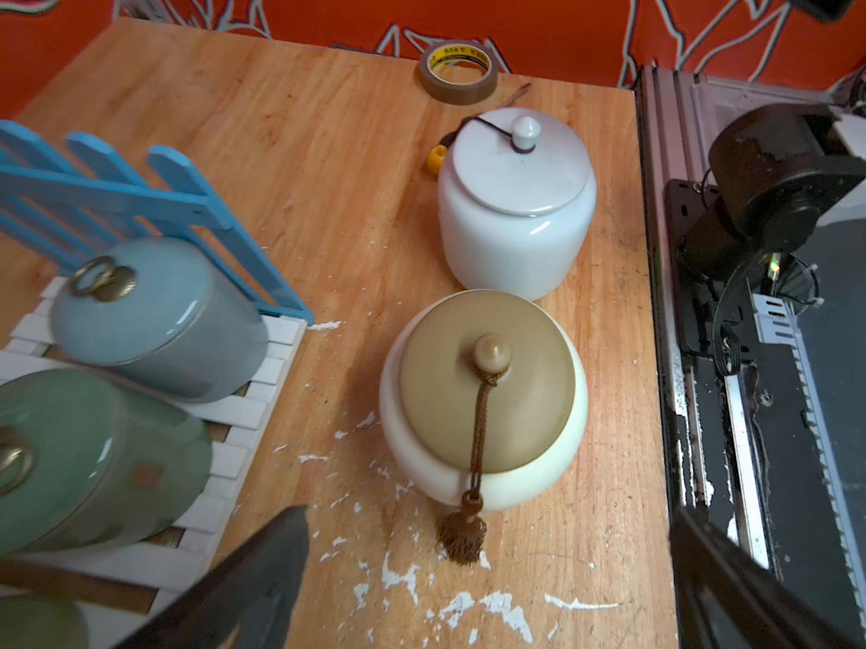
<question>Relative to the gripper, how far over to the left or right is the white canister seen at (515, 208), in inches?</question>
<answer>0.8 in to the right</answer>
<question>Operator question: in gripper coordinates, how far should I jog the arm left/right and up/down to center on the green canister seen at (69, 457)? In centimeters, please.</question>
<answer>18.8 cm to the left, 4.0 cm down</answer>
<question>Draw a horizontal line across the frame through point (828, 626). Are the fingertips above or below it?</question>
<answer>above</answer>
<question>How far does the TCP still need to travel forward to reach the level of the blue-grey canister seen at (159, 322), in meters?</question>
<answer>around 0.113 m</answer>
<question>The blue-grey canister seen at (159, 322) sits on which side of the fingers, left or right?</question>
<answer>left</answer>
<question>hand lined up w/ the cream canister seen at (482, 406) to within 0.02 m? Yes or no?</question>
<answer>no</answer>
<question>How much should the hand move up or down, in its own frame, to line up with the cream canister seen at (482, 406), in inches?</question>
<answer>1.3 in down</answer>
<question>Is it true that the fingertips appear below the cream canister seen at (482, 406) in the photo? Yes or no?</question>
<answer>yes</answer>
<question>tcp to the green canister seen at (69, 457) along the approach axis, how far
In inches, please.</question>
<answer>around 2.3 in</answer>
